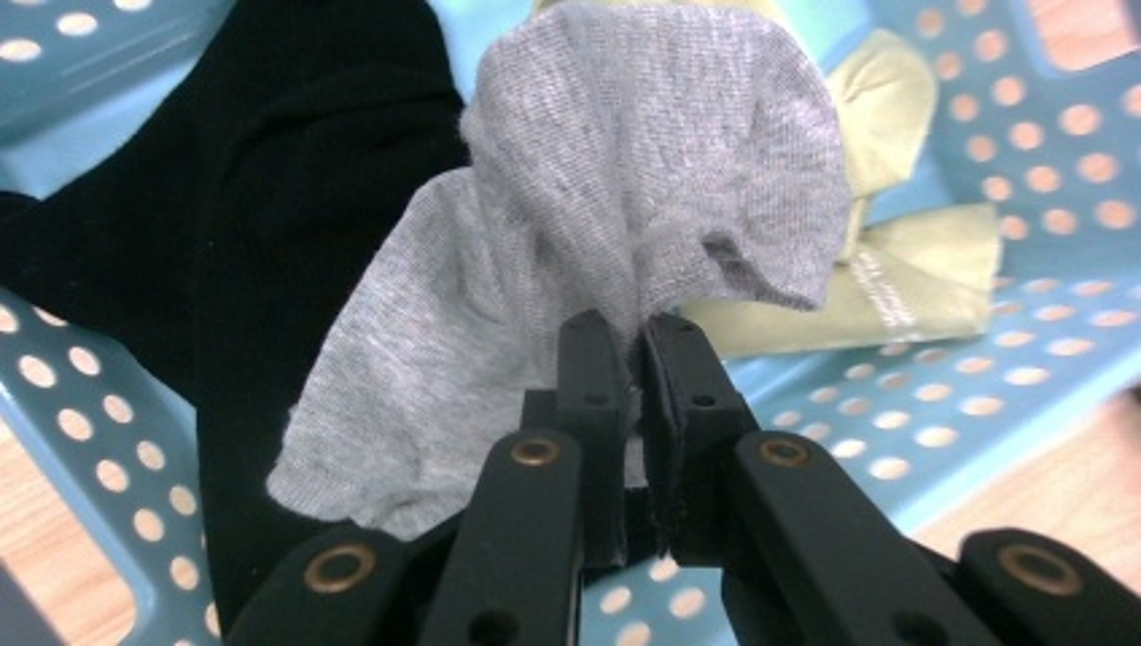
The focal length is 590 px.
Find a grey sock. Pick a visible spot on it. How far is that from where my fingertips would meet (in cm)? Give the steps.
Where the fingertips would meet: pixel (620, 362), depth ~ 11.4 cm
Grey sock: pixel (647, 195), depth ~ 11.4 cm
Ahead = object depth - fingertip depth = 11.4 - 11.4 = 0.0 cm
Right of the fingertips ~ 0.5 cm
Down from the fingertips ~ -3.3 cm
Total distance = sqrt(ahead**2 + right**2 + down**2) = sqrt(0.0**2 + 0.5**2 + (-3.3)**2) = 3.3 cm
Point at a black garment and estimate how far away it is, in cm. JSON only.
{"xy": [195, 251], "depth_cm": 15.8}
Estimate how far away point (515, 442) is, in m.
0.073
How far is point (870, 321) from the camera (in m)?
0.180
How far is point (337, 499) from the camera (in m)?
0.147
